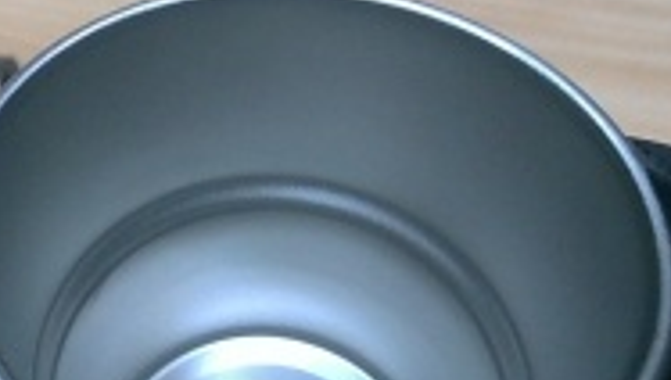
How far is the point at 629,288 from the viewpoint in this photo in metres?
0.089

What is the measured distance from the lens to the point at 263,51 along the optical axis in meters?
0.112

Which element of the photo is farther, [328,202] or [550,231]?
[328,202]

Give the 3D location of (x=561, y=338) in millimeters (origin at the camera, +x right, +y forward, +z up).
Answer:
(27, 101, -18)

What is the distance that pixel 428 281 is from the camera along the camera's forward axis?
127mm

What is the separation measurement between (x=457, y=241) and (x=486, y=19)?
0.645 feet

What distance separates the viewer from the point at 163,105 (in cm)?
11.1

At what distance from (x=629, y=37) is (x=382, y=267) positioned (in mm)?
204

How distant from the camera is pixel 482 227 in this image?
0.375 ft

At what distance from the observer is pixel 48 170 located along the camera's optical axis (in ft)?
0.317

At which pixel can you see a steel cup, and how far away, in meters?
[310,288], 0.137 meters

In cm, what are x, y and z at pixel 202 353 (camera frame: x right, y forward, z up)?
(-2.4, 13.9, -2.9)

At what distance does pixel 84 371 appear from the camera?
11.8 cm

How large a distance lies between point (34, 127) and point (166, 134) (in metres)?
0.026

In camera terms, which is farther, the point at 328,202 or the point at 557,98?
the point at 328,202

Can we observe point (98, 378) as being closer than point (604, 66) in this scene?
Yes

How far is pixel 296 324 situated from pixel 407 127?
0.145 ft

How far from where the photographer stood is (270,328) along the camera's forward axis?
0.141 m
